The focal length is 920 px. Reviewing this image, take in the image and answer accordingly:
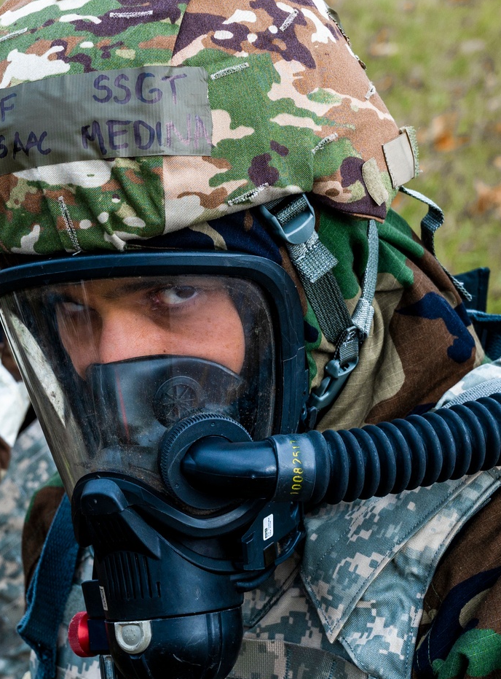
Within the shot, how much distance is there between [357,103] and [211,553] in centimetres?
86

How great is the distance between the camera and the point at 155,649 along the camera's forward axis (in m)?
1.48

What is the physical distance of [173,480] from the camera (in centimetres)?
151

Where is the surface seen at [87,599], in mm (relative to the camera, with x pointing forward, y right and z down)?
(1677, -299, 475)

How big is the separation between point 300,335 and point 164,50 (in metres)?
0.53

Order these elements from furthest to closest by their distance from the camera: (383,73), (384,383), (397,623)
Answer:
(383,73), (384,383), (397,623)

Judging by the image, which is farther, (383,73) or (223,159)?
(383,73)

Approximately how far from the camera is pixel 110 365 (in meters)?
1.56

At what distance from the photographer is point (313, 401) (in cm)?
173

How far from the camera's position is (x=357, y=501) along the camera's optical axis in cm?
165

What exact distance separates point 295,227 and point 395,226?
351mm

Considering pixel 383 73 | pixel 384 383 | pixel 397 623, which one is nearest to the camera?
pixel 397 623

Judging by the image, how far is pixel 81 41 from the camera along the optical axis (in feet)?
5.15

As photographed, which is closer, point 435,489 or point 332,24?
point 435,489

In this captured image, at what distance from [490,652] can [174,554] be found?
0.52 metres

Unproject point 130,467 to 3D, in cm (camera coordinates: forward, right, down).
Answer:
(156, -20, 22)

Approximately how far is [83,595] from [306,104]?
104 centimetres

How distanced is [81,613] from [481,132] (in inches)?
152

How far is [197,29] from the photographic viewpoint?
158 centimetres

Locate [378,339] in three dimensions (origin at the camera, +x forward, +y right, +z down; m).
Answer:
(1.78, 0.25, 0.00)

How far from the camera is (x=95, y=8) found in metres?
1.61

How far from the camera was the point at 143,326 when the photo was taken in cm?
156
